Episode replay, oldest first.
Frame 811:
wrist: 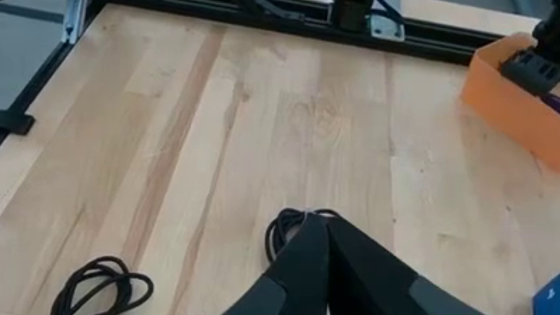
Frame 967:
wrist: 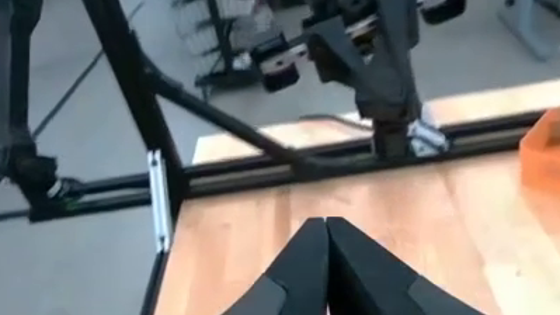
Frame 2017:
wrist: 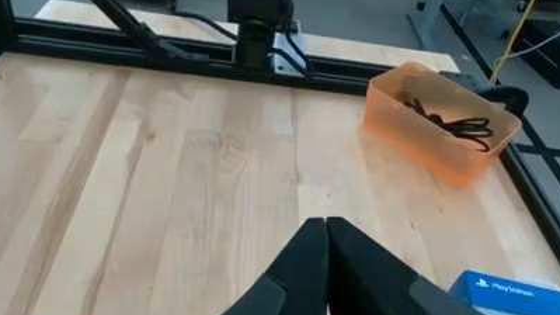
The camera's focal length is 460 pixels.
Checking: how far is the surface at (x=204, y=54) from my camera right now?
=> about 689 mm
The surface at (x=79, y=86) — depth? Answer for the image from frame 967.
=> about 3398 mm
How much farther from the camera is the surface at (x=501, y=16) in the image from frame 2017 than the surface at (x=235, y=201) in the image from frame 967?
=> 2638 mm
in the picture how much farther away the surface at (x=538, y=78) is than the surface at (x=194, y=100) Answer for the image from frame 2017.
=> about 2109 mm
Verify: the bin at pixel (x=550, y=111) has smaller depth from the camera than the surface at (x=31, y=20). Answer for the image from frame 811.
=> yep
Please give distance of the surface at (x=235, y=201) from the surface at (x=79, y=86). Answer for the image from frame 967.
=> about 3086 mm
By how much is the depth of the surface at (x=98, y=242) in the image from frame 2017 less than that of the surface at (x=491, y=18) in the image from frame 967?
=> 2573 mm
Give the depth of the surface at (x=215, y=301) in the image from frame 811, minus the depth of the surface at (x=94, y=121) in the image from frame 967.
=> -2504 mm
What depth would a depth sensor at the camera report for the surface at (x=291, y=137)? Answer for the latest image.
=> about 606 mm
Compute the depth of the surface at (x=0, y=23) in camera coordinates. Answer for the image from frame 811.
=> about 1880 mm
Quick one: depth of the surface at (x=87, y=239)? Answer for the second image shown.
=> about 1975 mm
